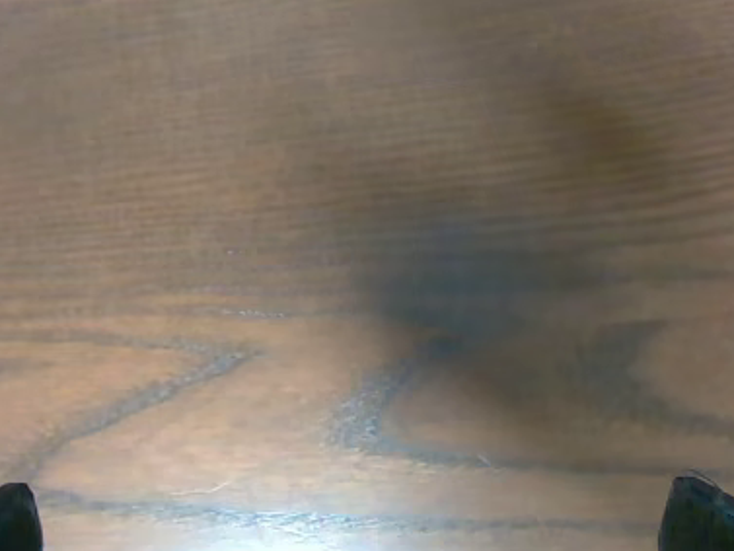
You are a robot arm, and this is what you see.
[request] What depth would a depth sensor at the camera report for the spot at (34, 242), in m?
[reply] 0.271 m
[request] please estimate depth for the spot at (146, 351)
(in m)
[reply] 0.255 m
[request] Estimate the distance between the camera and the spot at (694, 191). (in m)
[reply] 0.256 m
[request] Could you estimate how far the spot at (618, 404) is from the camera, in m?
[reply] 0.237 m
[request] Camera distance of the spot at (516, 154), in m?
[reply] 0.265 m
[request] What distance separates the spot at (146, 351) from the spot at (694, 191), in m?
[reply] 0.229 m
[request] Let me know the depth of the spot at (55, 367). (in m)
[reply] 0.256 m
